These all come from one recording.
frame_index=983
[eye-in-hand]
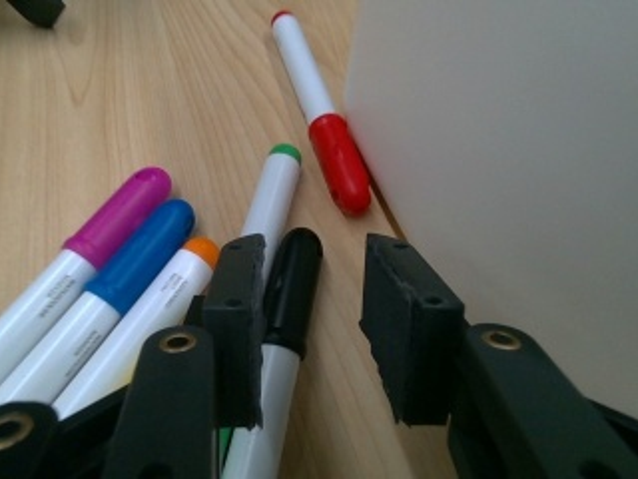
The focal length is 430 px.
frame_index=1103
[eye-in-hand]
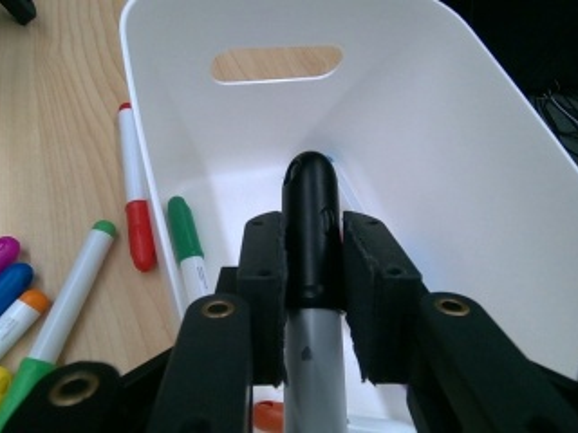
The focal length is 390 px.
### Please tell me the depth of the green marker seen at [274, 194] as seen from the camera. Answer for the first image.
around 6.4 inches

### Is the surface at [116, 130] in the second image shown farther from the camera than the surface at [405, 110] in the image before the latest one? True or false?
true

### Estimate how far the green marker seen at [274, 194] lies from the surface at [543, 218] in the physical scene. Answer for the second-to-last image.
around 3.6 inches

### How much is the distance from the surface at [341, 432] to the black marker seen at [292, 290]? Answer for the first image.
around 1.8 inches

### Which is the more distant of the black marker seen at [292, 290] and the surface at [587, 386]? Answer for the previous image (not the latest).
the black marker seen at [292, 290]

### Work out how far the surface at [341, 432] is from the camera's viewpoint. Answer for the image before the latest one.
around 5.3 inches

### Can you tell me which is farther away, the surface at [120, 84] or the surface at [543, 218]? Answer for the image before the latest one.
the surface at [120, 84]

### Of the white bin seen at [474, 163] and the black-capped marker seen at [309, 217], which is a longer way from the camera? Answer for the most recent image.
the white bin

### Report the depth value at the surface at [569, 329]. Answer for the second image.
around 7.7 inches

